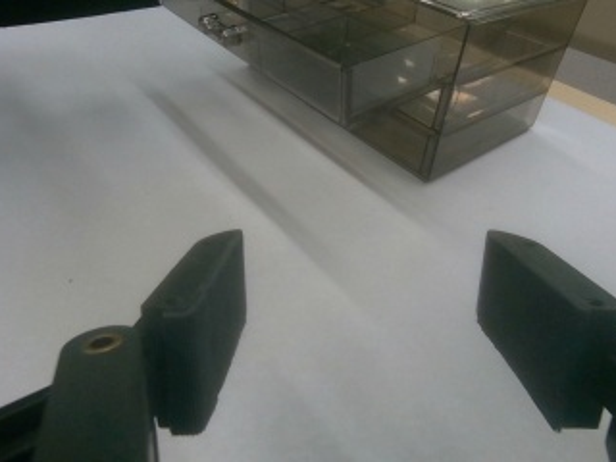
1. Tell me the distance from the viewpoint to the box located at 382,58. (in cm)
19.6
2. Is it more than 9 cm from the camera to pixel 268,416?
Yes.
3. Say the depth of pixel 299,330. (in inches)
7.8
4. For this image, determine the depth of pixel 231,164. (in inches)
11.6
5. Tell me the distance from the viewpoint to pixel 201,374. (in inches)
2.8
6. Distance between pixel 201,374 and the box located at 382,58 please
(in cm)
17.3
